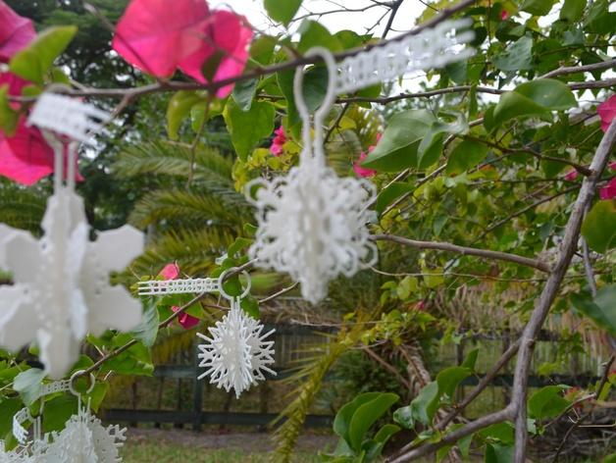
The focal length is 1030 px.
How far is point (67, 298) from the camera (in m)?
0.366
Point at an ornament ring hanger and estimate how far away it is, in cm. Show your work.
Position in the image: (325, 101)
Edge pixels: (302, 160), (322, 47)
Span in pixels = √((322 − 302)² + (160 − 47)²) = 115 px
True span ≈ 4.2 cm
Distance from the camera = focal length × true span / span in pixels = 1030 × 4.2 / 115 = 37.6 cm
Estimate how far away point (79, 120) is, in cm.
36.0
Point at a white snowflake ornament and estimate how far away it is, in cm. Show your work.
Position in the image: (235, 347)
Edge pixels: (232, 269), (236, 396)
Span in pixels = √((236 − 232)² + (396 − 269)²) = 127 px
True span ≈ 7.7 cm
Distance from the camera = focal length × true span / span in pixels = 1030 × 7.7 / 127 = 62.4 cm
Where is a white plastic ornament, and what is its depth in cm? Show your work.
Position in the image: (315, 190)
Edge pixels: (283, 271), (446, 22)
Span in pixels = √((446 − 283)² + (271 − 22)²) = 298 px
True span ≈ 10.9 cm
Distance from the camera = focal length × true span / span in pixels = 1030 × 10.9 / 298 = 37.7 cm
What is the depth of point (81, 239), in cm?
37.0
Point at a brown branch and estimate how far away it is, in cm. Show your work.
Position in the image: (163, 323)
Edge pixels: (80, 374), (255, 260)
Span in pixels = √((255 − 80)² + (374 − 260)²) = 209 px
True span ≈ 12.4 cm
Distance from the camera = focal length × true span / span in pixels = 1030 × 12.4 / 209 = 61.1 cm
